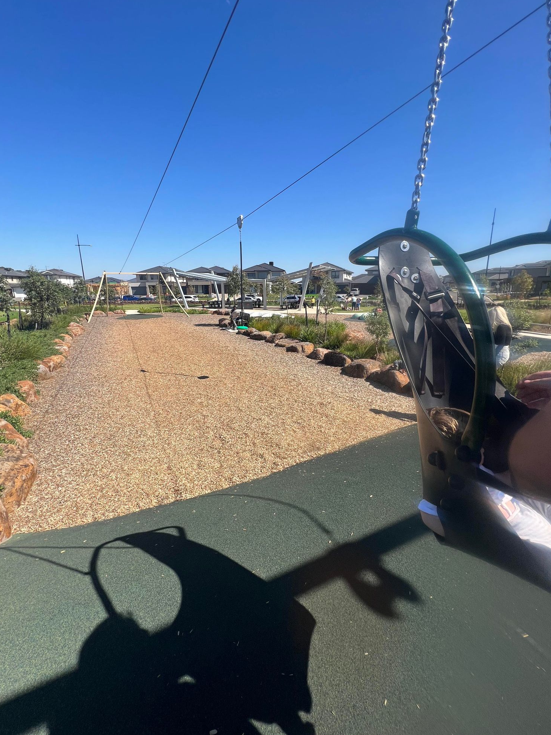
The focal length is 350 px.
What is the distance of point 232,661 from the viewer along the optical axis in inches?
70.7

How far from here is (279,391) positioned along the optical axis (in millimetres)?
6882

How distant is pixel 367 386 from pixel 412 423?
1991mm

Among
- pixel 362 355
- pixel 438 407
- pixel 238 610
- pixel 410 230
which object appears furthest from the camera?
pixel 362 355

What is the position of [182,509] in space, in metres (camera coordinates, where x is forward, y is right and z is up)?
(3.17, -0.83, -1.27)

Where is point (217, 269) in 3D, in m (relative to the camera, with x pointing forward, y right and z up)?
(73.88, -12.22, 20.89)

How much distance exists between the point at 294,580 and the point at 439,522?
1.32 m

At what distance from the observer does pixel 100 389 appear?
705 centimetres

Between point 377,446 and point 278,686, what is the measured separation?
10.0 ft

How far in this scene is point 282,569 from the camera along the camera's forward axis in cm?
239

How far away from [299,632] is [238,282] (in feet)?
104

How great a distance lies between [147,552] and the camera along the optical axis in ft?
8.47

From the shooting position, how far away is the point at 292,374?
816cm

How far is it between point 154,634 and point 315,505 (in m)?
1.57

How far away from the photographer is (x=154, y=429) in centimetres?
503

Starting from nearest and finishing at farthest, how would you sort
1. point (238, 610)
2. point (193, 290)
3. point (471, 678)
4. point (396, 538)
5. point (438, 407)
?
point (438, 407), point (471, 678), point (238, 610), point (396, 538), point (193, 290)

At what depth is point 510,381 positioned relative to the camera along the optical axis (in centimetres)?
240

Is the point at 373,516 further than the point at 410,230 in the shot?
Yes

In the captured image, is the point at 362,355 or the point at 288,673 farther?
the point at 362,355

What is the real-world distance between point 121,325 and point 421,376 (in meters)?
20.7

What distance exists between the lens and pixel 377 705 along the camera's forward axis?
1.61m

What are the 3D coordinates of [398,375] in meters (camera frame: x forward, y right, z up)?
(6.86, 2.38, -0.15)

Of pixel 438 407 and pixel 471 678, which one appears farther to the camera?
pixel 471 678
